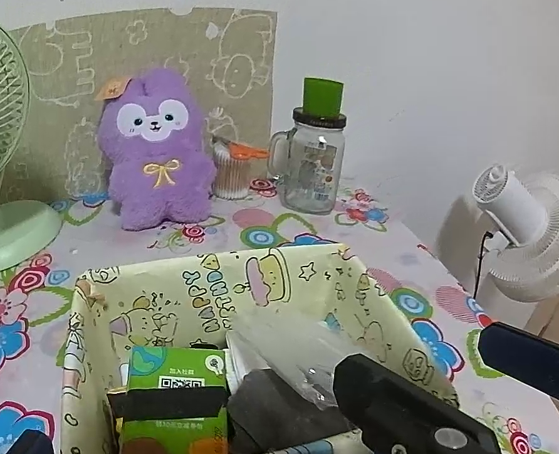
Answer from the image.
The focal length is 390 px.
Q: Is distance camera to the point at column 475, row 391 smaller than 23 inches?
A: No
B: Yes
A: B: Yes
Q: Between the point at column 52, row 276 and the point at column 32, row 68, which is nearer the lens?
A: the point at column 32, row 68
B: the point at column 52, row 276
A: B: the point at column 52, row 276
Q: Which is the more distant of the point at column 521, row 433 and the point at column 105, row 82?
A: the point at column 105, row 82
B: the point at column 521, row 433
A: A: the point at column 105, row 82
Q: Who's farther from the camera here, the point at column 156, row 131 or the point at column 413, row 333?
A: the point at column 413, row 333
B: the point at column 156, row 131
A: B: the point at column 156, row 131
